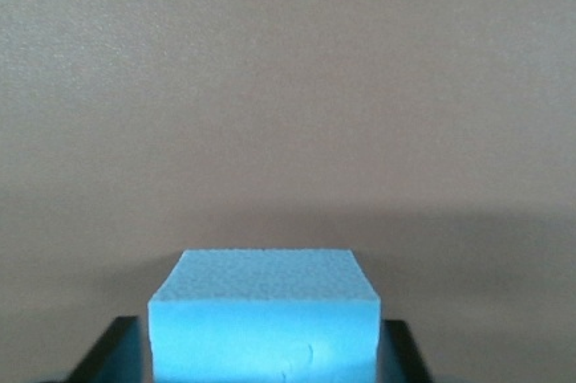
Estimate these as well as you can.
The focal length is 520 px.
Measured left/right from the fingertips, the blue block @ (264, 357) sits 2 millimeters to the right.
